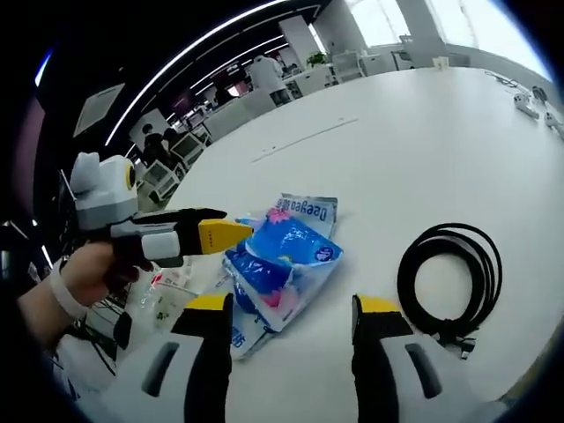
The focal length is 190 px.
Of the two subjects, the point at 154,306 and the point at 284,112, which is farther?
the point at 284,112

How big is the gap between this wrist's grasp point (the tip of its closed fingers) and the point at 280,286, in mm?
47

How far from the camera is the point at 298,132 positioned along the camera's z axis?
491mm

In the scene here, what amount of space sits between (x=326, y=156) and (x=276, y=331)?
30.4 cm

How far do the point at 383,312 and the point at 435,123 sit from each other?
397 millimetres

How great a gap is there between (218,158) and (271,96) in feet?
7.35

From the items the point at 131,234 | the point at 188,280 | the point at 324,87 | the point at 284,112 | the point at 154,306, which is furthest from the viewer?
the point at 324,87

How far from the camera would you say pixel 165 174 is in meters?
2.35

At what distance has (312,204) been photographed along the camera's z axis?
23.5 cm

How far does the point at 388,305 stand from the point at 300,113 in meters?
0.70

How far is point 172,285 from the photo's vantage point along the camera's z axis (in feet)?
0.62

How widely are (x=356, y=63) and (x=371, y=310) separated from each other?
3.30 meters

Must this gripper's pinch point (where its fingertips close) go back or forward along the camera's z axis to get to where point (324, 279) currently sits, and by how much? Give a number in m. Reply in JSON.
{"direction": "forward", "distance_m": 0.035}

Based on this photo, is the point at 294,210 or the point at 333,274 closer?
the point at 333,274

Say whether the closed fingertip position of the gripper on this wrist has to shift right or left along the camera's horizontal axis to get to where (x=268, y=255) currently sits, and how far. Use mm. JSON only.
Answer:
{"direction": "left", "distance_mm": 35}

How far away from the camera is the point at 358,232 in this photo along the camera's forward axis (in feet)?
0.66

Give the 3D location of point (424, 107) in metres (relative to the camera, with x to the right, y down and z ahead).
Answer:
(0.341, -0.270, 0.322)

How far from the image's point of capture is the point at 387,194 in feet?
0.72

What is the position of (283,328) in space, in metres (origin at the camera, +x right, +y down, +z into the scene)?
(-0.007, 0.116, 0.163)

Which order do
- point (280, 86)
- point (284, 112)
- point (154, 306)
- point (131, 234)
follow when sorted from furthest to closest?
point (280, 86) → point (284, 112) → point (154, 306) → point (131, 234)

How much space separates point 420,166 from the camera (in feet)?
0.72

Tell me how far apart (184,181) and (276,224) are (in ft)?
2.28

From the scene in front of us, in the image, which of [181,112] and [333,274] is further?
[181,112]

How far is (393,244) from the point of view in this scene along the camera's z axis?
17.2 centimetres

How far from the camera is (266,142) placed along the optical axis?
1.777ft

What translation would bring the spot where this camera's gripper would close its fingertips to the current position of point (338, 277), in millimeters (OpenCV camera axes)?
(38, 9, 50)

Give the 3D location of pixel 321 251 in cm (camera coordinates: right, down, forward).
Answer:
(3.2, 3.9, 18.7)
